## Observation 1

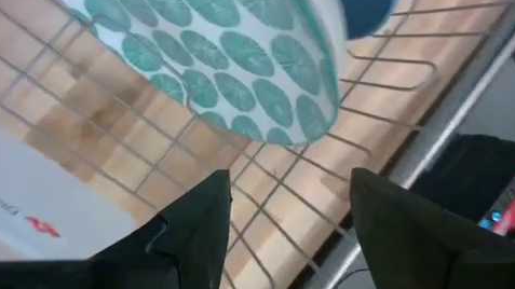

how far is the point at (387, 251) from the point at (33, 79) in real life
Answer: 293 millimeters
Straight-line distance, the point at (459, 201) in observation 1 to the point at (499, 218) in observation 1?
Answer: 111 millimeters
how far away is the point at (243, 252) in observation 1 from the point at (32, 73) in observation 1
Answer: 238 millimeters
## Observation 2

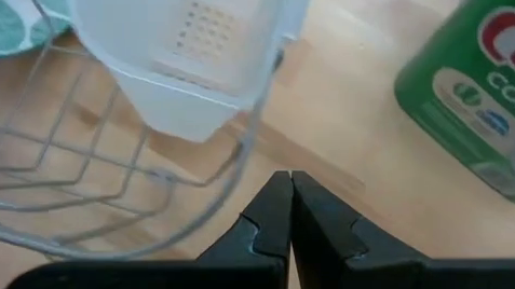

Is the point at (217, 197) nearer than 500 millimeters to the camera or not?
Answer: Yep
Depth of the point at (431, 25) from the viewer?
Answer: 286 millimeters
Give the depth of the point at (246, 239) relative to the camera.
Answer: 66 millimeters
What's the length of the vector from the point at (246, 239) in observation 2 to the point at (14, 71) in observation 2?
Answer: 263 millimeters
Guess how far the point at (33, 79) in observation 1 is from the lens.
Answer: 277 millimeters
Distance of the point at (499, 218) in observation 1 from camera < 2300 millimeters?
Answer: Yep
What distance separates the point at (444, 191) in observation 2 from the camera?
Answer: 247 millimeters
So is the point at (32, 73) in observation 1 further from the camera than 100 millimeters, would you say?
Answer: Yep
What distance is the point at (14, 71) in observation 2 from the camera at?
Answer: 253 millimeters
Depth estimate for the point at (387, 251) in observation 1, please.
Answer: 80 millimeters
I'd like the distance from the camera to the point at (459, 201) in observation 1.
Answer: 1052 millimeters
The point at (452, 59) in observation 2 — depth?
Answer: 190 millimeters
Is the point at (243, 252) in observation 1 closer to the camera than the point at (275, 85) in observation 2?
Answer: Nope
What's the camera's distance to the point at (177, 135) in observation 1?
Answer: 313 millimeters
